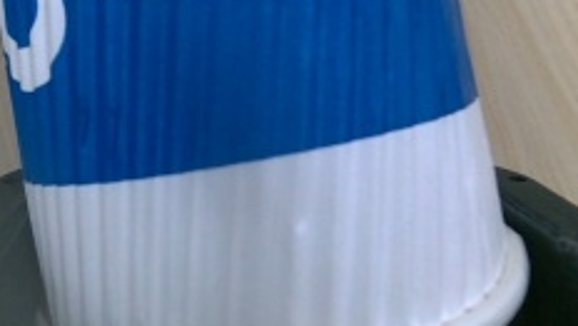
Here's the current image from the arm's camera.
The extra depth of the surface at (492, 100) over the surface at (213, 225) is 16.0 cm.
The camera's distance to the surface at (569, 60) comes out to 22.8 cm.
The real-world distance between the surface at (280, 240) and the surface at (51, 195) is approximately 2.7 cm.
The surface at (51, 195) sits 6.0 cm from the camera.
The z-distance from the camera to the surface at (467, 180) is 6.6 cm.
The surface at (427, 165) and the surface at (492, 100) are 16.8 cm apart.
